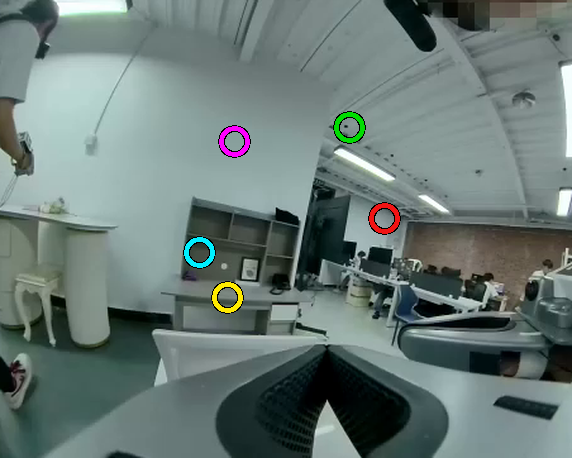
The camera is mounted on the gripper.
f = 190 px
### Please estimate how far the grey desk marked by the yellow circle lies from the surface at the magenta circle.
~4.1ft

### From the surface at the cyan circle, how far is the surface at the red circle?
~14.7ft

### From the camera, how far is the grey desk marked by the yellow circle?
~3.9ft

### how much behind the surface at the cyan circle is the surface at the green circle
~3.7ft

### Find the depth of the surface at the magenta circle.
~5.3ft

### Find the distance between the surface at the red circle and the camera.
~15.0ft

